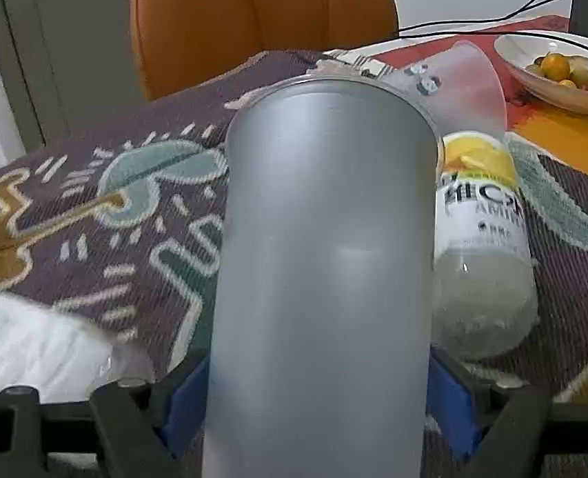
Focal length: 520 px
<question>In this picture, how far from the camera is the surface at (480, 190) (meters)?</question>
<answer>About 0.256 m.</answer>
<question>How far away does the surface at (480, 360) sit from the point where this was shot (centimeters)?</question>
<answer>About 24.6 cm.</answer>
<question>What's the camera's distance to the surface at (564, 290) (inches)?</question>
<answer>About 10.8 in.</answer>
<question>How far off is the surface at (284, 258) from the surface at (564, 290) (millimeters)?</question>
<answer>About 220 mm.</answer>
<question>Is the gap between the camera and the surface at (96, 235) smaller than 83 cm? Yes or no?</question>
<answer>Yes.</answer>
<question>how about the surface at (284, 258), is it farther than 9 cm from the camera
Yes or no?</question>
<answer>Yes.</answer>
